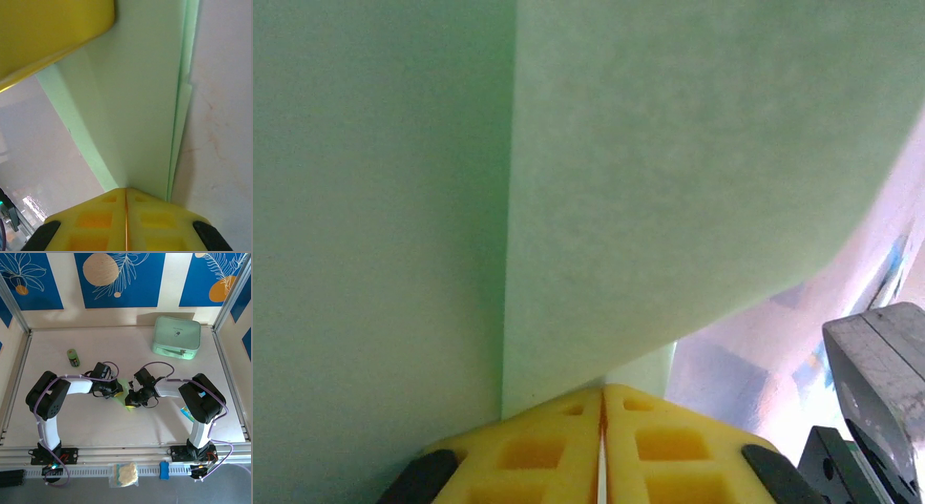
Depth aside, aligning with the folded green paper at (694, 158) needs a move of 1.7 centimetres to the right and 5.5 centimetres up.
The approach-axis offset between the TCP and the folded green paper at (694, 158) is 0.5 centimetres.
